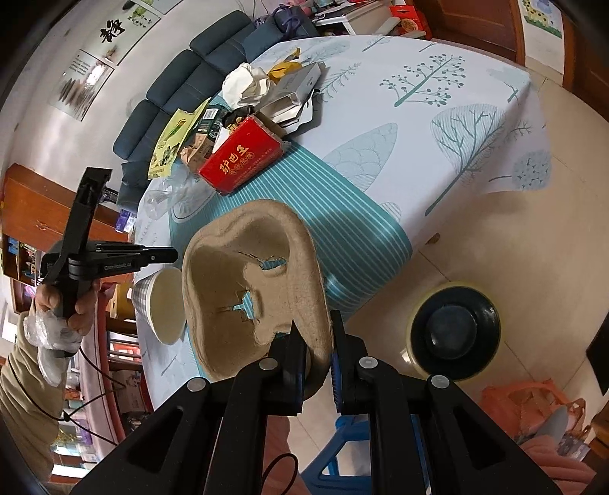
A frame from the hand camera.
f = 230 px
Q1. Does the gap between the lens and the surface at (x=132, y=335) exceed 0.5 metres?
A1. Yep.

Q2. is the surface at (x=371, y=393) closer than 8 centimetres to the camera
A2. Yep.

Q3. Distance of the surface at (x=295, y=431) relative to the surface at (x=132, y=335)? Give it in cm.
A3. I get 118.3 centimetres.

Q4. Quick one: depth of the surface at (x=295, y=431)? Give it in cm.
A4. Somewhere near 81.8 centimetres.

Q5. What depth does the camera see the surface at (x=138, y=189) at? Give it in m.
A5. Close to 1.404 metres.

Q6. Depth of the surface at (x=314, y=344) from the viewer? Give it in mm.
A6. 86 millimetres.

